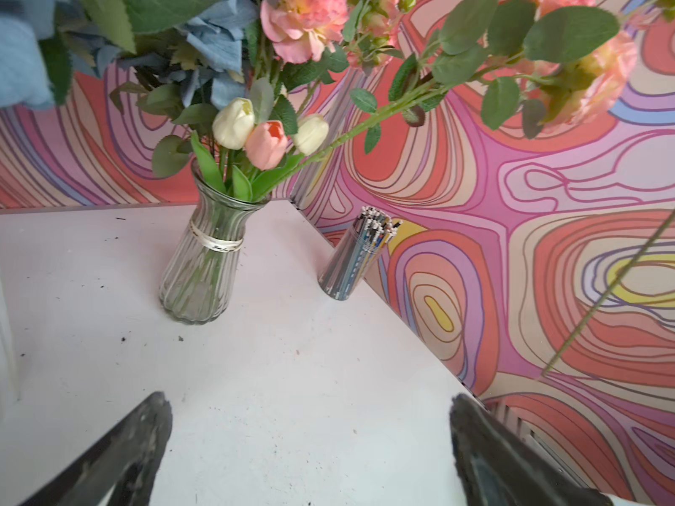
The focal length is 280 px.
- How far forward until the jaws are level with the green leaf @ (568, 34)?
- 169 mm.
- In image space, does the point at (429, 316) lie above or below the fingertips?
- Above.
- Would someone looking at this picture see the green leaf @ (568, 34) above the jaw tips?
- Yes.
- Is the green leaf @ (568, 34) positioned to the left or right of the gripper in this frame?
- Right.
